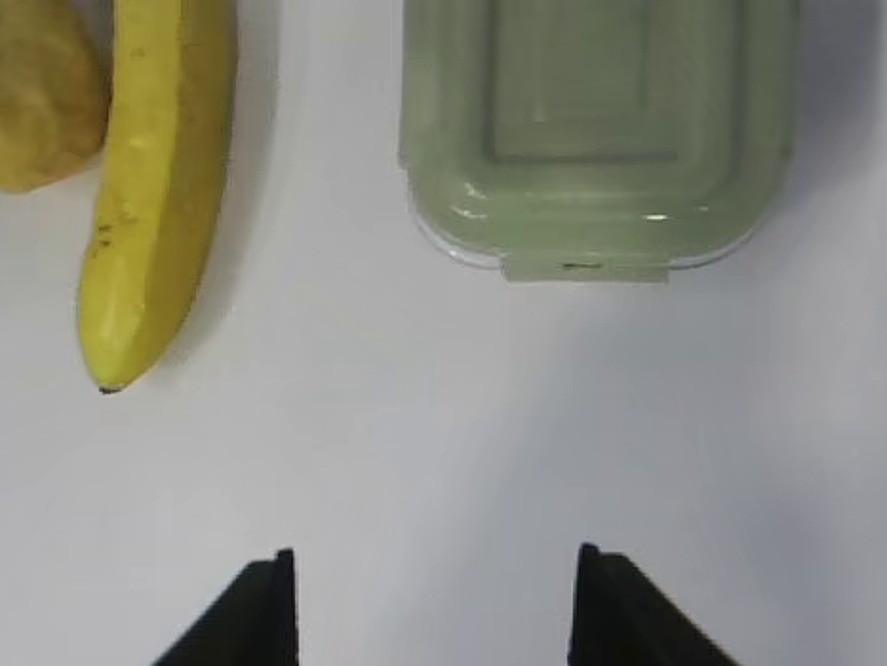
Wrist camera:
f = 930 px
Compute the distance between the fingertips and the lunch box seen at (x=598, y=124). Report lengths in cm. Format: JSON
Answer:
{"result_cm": 17}
